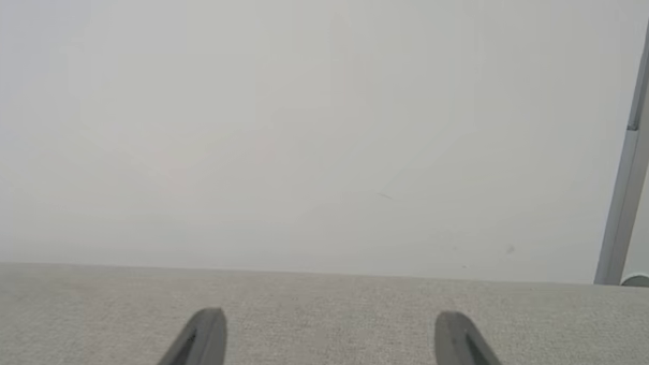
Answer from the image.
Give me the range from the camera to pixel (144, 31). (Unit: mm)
587
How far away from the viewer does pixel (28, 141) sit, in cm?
63.4
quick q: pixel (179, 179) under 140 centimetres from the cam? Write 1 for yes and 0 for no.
1
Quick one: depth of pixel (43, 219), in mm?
670
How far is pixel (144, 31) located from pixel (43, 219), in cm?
28.0
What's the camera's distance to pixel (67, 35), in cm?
59.2
